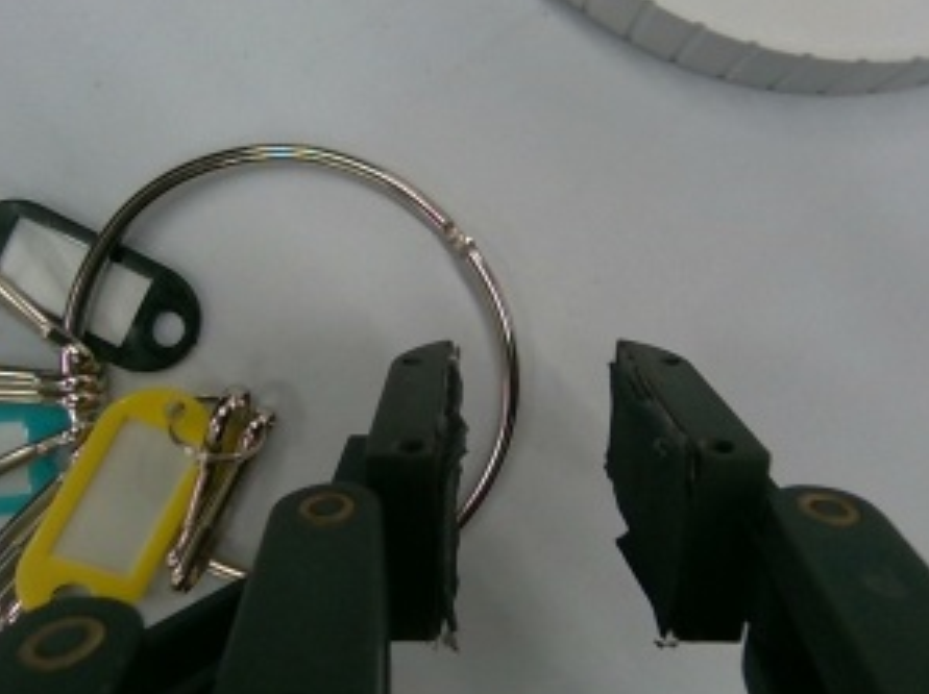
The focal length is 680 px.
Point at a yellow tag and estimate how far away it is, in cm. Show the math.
Position in the image: (98, 545)
Opposite edges: (67, 479), (174, 537)
Apparent size = sqrt((174 - 67)**2 + (537 - 479)**2) = 122 px
True size ~ 2.2 cm
Distance from the camera = focal length * true size / apparent size = 680 * 2.2 / 122 = 12.3 cm
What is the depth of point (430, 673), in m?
0.141
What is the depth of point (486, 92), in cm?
13.5
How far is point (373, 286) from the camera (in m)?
0.136
